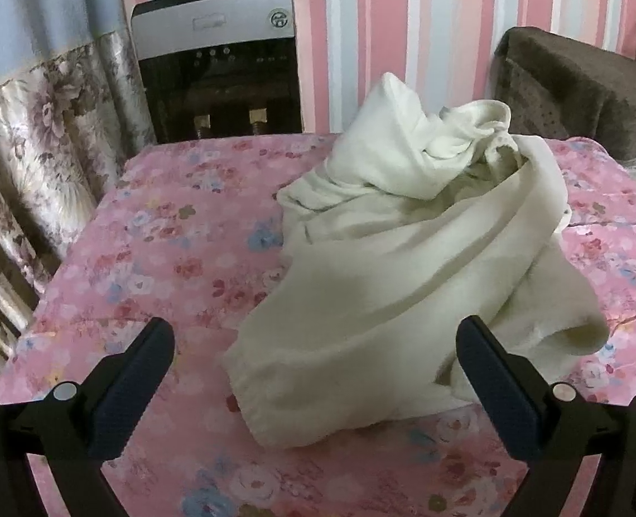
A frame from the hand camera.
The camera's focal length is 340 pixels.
Nearer to camera: the point at [462, 376], or the point at [35, 113]? -> The point at [462, 376].
Between the point at [167, 419] and the point at [475, 387], which is at greater depth? -> The point at [167, 419].
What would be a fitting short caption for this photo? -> Gripper facing crumpled fabric
The crumpled garment at [412, 267] closer than the point at [203, 365]? -> Yes.
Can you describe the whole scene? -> Two dark gripper fingers reach in from the bottom corners toward a heap of off-white fabric on a pink floral cover. Behind it are a striped wall, a silver and black appliance-like unit, and something draped in dark brown cloth. A patterned curtain hangs on the left.
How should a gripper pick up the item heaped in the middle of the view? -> Pinch a raised fold of the fabric and lift slowly, so the floral cover beneath isn't caught too.
what is distance of the point at [126, 332] to the camera
Use metres. -> 0.307m.
